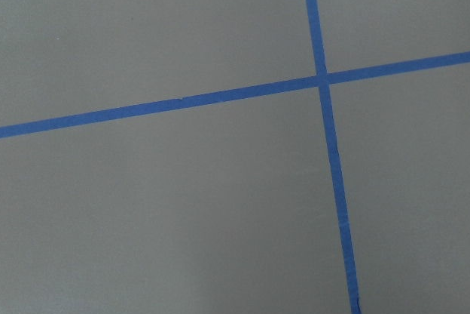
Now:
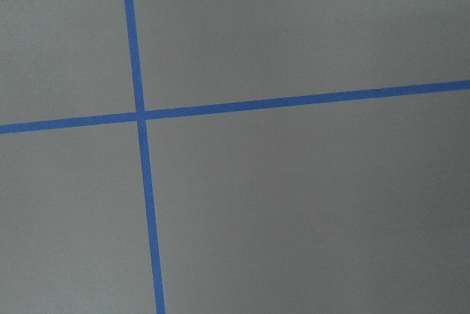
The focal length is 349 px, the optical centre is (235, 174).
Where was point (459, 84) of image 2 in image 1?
[280, 85]
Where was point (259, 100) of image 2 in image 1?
[43, 120]
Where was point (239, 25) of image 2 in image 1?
[10, 31]
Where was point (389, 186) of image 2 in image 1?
[207, 213]
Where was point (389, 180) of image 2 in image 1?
[207, 205]
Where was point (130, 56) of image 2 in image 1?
out of view
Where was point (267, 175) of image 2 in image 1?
[62, 209]
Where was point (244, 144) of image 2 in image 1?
[30, 174]
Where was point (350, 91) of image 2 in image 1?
[151, 103]
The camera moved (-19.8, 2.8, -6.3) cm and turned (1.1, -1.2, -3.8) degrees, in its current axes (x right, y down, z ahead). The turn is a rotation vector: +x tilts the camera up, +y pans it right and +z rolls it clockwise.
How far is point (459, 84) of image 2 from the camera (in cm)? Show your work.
Same point in image 1: (280, 85)
Lens distortion: small
Without the rotation = (280, 85) rotated by (-1.1, 1.2, 3.8) degrees = (293, 95)
Shift in x = 293 - 459 = -166 px
Pixels from centre = 293 - 235 = 58 px
Depth = (focal length * move right - pixels from centre * move ahead) / shift = (349 * (-19.8) - 58 * (-6.3)) / (-166) = (-6910.2 - (-365.4)) / (-166) = -6544.8 / (-166) = 39.4 cm
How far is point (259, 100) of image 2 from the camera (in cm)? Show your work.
Same point in image 1: (43, 120)
Lens distortion: small
Without the rotation = (43, 120) rotated by (-1.1, 1.2, 3.8) degrees = (57, 115)
Shift in x = 57 - 259 = -202 px
Pixels from centre = 57 - 235 = -178 px
Depth = (focal length * move right - pixels from centre * move ahead) / shift = (349 * (-19.8) - (-178) * (-6.3)) / (-202) = (-6910.2 - 1121.4) / (-202) = -8031.6 / (-202) = 39.8 cm
